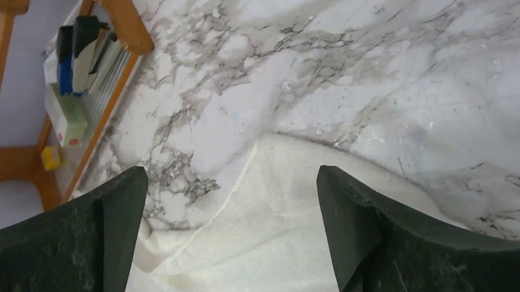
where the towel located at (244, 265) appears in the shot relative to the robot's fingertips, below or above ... below
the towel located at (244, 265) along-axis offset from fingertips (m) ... 0.04
